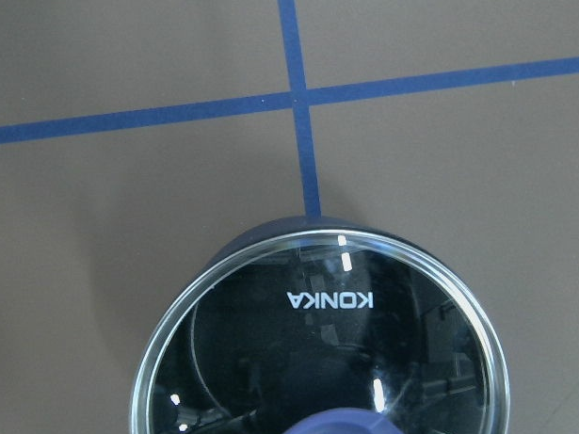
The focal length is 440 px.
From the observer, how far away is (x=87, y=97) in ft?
0.849

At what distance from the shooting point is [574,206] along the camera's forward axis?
28.9 centimetres

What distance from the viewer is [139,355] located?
0.921 ft

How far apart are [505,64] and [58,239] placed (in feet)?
0.975

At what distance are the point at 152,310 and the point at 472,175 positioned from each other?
222 mm

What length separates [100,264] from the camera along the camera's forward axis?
0.272m

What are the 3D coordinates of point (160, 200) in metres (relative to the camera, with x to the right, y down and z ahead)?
(-0.079, -0.010, 0.269)

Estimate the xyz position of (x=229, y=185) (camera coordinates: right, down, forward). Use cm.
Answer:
(-3.7, -1.9, 27.1)

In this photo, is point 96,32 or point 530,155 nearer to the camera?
point 96,32

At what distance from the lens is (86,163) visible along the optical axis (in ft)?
0.865

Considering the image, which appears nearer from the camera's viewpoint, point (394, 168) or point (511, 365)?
point (394, 168)

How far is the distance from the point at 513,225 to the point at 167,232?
22.4 cm

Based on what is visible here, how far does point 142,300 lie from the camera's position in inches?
10.88

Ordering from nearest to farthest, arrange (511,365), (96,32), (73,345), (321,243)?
(321,243)
(96,32)
(73,345)
(511,365)

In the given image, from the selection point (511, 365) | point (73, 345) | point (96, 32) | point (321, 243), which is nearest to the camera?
point (321, 243)

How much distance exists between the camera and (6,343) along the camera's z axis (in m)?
0.274

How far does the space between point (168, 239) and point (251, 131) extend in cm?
8.5

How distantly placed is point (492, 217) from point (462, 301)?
0.099 meters

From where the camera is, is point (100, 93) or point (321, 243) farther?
point (100, 93)

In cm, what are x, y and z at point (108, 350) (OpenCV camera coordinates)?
(-11.5, 8.5, 27.9)

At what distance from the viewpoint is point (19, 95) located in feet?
0.840

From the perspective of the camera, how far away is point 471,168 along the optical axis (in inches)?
11.04

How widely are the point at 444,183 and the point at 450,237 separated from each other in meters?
0.036
